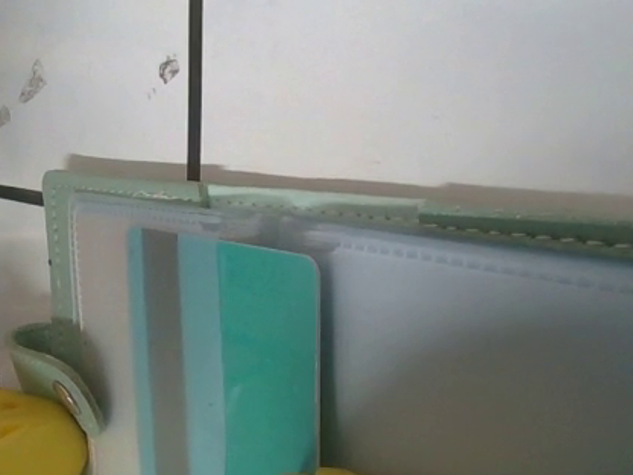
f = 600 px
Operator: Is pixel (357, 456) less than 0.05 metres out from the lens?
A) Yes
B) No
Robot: B
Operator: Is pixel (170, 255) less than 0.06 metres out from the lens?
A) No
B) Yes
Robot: A
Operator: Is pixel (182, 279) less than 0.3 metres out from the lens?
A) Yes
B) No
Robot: A
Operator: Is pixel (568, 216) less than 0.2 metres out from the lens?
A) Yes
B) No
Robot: A
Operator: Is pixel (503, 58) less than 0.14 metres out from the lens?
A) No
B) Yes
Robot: B
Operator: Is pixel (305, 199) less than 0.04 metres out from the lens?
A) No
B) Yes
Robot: A
